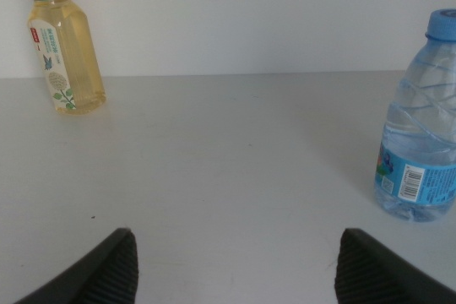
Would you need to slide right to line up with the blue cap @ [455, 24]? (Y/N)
Y
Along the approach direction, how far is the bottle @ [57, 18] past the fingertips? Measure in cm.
38.8 cm
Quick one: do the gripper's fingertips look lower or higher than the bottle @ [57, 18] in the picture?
lower
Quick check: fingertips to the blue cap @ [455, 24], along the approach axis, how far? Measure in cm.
16.1 cm
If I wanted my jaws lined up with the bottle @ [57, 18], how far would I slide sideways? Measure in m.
left by 0.201 m
